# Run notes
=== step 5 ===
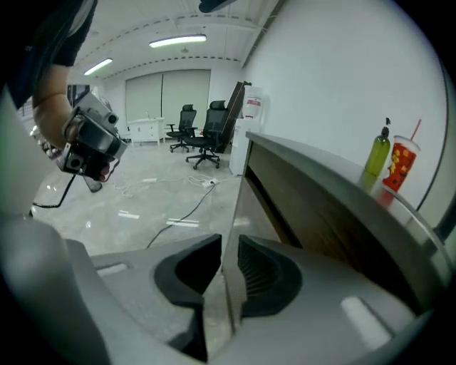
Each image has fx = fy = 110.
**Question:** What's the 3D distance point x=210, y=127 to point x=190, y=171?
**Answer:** Approx. 0.85 metres.

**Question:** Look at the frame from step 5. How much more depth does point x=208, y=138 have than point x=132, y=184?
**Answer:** Approx. 0.60 metres.

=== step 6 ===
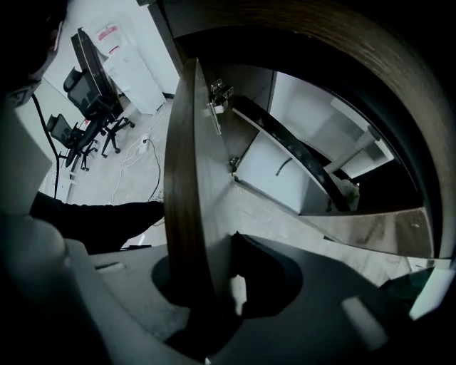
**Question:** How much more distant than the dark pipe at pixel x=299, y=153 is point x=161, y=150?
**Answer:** Approx. 0.56 metres.

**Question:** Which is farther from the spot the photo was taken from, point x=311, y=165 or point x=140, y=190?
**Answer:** Point x=140, y=190.

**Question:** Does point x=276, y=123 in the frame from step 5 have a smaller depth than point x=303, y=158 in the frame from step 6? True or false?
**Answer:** False.

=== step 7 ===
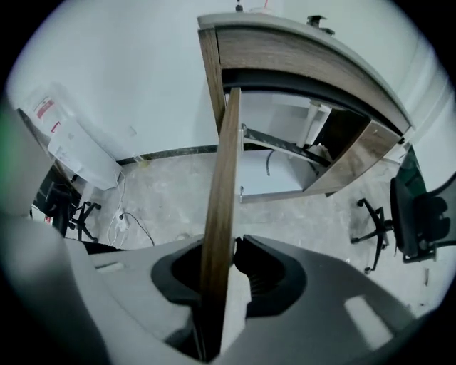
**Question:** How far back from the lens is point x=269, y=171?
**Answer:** Approx. 0.61 metres.

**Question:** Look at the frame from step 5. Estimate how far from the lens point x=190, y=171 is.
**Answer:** Approx. 1.62 metres.

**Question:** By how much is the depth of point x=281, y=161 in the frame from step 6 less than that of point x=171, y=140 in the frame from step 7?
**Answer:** 0.23 metres.

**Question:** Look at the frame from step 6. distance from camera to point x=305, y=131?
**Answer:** Approx. 0.62 metres.

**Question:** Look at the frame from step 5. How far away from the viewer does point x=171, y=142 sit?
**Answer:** Approx. 3.06 metres.

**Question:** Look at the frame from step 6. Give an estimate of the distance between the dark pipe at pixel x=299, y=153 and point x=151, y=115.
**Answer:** Approx. 1.56 metres.

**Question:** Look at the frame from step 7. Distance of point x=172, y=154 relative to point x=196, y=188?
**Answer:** Approx. 0.46 metres.

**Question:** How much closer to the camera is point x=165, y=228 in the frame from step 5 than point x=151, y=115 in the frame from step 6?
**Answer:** 0.24 metres.

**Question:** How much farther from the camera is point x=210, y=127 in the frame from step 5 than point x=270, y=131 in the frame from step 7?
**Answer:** 0.95 metres.

